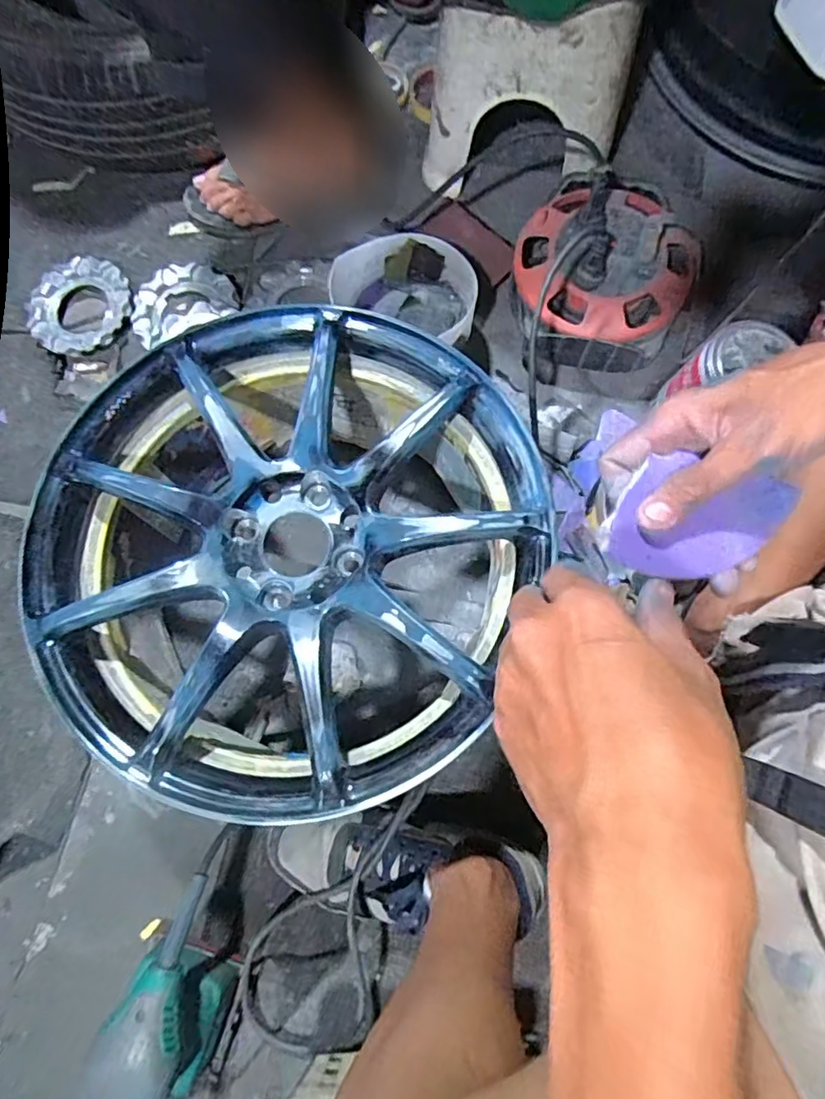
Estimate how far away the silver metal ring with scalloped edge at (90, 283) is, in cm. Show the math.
Opposite edges: (26, 306), (131, 306)
Physical size: about 13.3 cm
Apparent size = 131 - 26 = 105 px
Focal length: about 590 px
Depth = focal length * physical size / apparent size = 590 * 13.3 / 105 = 74.7 cm
